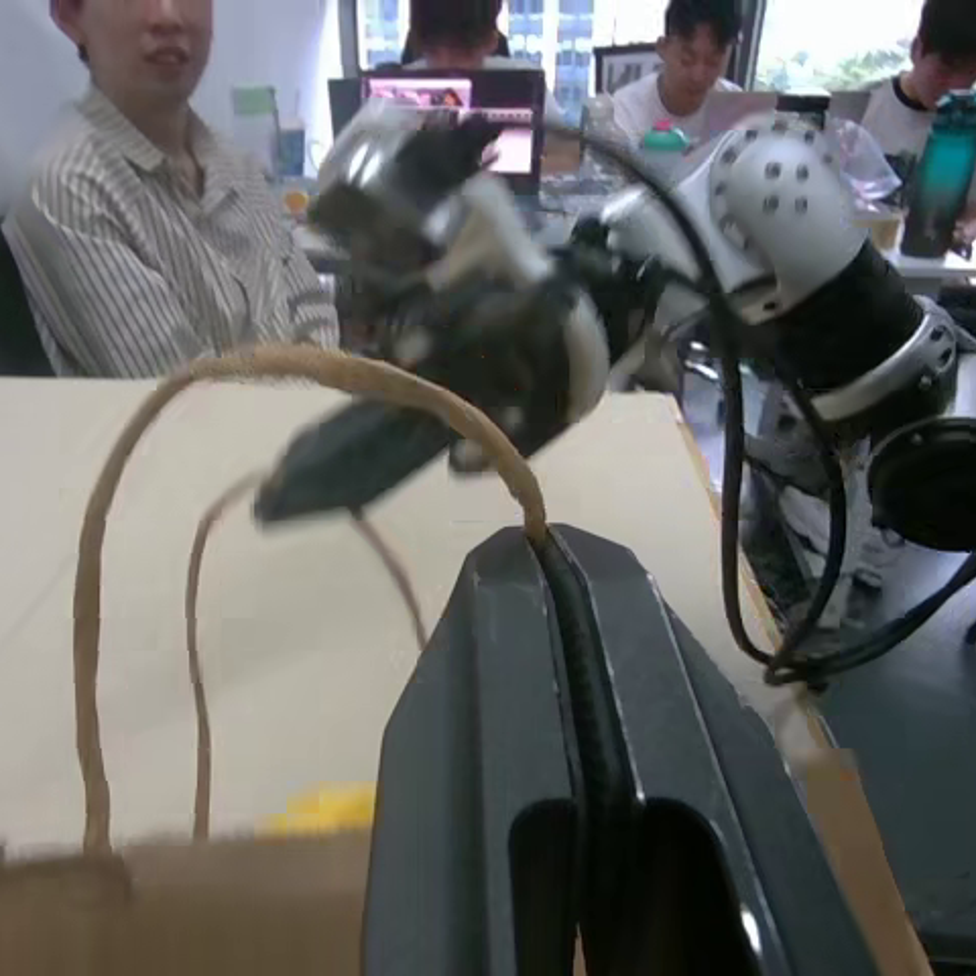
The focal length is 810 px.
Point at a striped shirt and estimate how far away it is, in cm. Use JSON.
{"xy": [149, 275], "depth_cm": 86.6}
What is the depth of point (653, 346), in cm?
30.6
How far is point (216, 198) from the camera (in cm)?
93.6
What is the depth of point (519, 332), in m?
0.244
